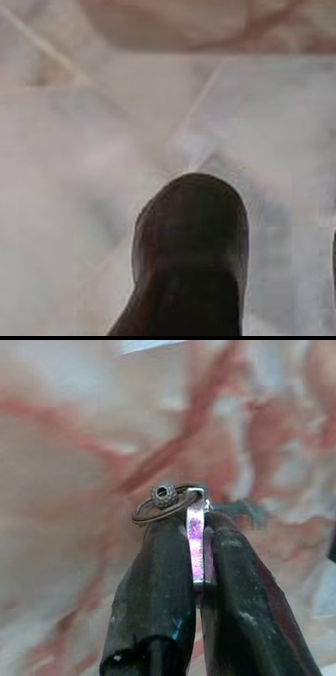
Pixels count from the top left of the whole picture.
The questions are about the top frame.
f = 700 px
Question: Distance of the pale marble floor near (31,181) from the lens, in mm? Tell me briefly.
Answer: Measured from the camera, the pale marble floor near (31,181) is 743mm away.

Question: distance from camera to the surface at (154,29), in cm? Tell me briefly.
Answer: The surface at (154,29) is at a depth of 46.2cm.

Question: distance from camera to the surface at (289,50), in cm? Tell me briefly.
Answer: The distance from the camera to the surface at (289,50) is 46.8cm.

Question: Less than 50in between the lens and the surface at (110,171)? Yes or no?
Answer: Yes.

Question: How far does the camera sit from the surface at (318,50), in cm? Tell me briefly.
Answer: The z-distance from the camera to the surface at (318,50) is 46.4cm.

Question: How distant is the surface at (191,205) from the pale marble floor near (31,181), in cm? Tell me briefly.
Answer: The distance separating the pale marble floor near (31,181) and the surface at (191,205) is roughly 65.9cm.

